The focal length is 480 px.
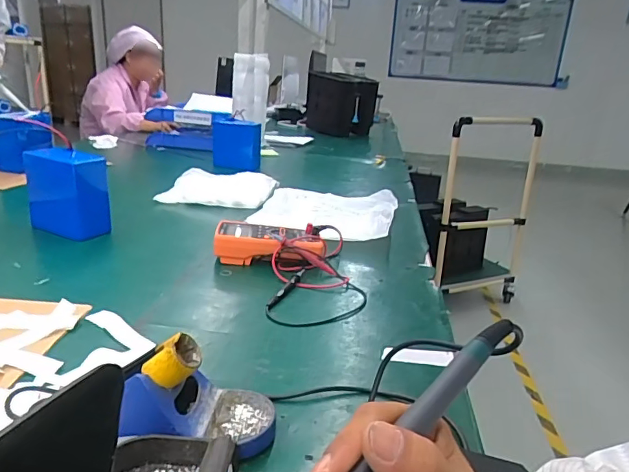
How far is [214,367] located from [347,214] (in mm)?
606

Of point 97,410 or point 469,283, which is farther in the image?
point 469,283

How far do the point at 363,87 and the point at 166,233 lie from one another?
1.505 metres

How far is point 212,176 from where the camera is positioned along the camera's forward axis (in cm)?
123.2

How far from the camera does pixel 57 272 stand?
2.304ft

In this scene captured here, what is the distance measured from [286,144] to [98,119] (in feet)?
2.549

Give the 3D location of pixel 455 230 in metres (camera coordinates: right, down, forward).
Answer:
(0.577, -0.022, 1.951)

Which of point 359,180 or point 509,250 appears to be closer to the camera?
point 359,180

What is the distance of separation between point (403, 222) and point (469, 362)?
80.6 cm

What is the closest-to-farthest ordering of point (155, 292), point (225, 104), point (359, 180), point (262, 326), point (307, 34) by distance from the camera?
point (262, 326) < point (155, 292) < point (359, 180) < point (225, 104) < point (307, 34)

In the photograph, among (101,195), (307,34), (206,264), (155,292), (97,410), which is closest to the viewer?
(97,410)

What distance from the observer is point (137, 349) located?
0.522 metres

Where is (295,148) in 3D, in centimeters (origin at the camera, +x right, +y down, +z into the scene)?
(-7.0, -32.8, 178.4)

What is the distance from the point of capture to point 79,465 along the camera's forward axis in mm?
290

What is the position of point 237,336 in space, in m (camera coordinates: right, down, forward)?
(-0.094, 0.123, 0.585)

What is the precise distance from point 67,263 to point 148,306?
0.188 metres

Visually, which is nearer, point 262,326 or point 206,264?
point 262,326

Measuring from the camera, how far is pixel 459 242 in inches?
81.19

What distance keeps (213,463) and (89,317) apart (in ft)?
1.089

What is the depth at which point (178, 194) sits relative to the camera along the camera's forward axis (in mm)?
1065

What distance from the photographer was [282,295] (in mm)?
680

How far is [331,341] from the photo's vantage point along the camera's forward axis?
1.930ft

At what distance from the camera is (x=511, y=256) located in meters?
2.157
